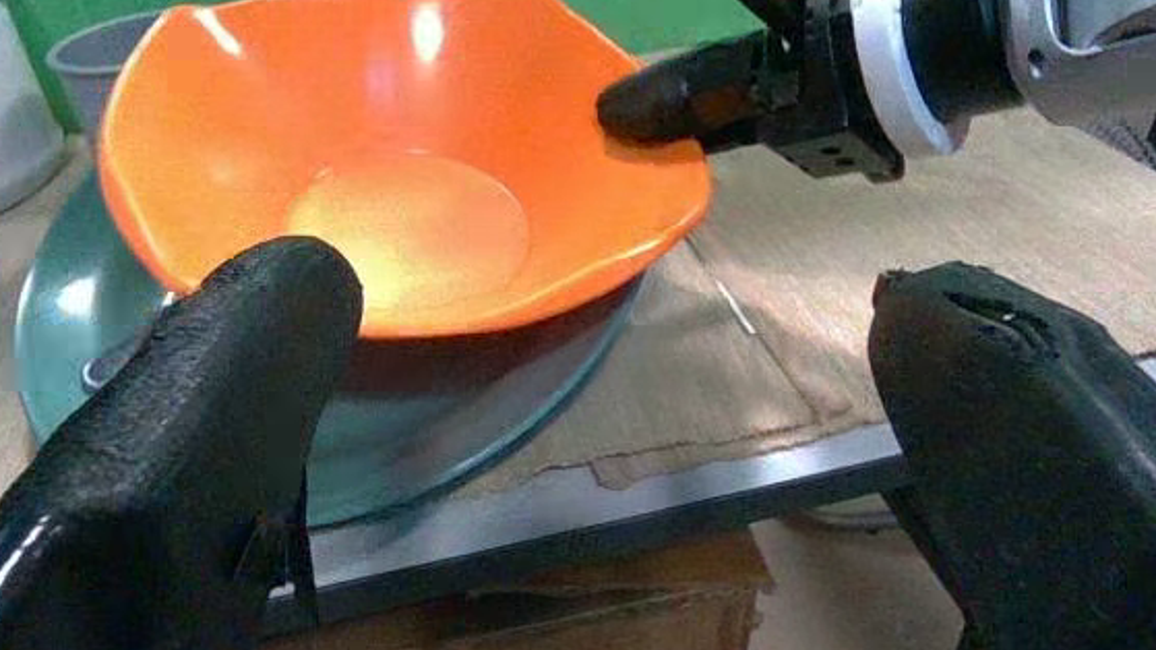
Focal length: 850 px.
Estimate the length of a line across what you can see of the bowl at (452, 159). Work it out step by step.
Real size ≈ 18.2 cm
Edge pixels: (100, 176), (697, 148)
Size in pixels = sqrt((697 - 100)^2 + (176 - 148)^2) = 598 px
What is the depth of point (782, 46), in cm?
24.1
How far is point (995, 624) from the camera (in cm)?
7.4
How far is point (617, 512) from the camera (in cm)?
25.1
